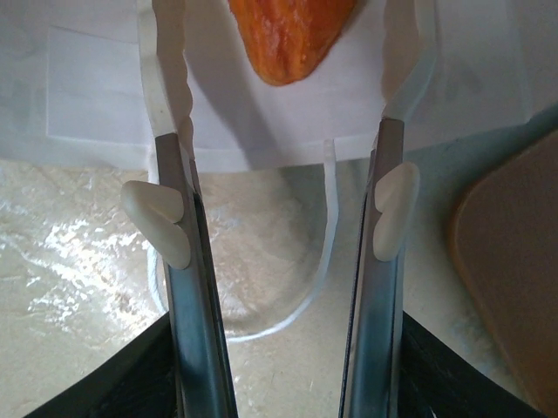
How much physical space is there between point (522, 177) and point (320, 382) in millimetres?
160

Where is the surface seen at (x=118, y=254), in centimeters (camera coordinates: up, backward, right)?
(-2.3, -16.7, -7.9)

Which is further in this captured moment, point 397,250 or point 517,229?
point 517,229

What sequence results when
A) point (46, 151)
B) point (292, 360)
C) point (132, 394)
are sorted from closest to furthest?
point (132, 394) < point (46, 151) < point (292, 360)

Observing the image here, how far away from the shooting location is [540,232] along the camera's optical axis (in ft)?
0.632

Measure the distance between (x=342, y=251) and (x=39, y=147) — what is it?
0.157 m

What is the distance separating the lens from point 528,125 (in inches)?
7.49

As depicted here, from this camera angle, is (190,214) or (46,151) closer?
(190,214)

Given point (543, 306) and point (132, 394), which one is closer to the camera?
point (132, 394)

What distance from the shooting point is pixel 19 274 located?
0.532ft

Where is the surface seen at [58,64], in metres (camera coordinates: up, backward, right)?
(0.067, -0.157, -0.102)

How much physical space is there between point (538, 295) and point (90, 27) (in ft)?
0.909

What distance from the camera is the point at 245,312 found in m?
0.177

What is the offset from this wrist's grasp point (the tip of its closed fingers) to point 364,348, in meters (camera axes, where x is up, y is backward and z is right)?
(0.001, 0.020, 0.018)

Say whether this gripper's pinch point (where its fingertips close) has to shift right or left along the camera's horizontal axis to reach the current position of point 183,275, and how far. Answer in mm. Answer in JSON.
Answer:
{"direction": "left", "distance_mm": 24}

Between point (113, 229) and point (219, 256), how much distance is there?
5.3 cm

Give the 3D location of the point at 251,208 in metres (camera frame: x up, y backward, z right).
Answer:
(-0.001, -0.174, -0.014)

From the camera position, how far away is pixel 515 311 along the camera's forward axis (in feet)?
0.640

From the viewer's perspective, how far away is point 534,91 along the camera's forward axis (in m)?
0.189

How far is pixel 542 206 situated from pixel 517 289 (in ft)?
0.161

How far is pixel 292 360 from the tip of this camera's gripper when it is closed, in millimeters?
100

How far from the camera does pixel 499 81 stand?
186 mm

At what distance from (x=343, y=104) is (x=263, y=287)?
104 millimetres

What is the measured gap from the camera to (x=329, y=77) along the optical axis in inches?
6.82

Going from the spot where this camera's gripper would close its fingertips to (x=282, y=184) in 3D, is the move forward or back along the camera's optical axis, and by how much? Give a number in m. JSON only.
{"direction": "forward", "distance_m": 0.079}

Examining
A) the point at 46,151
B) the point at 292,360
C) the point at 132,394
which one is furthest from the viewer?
the point at 292,360

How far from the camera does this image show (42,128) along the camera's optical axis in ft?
0.520
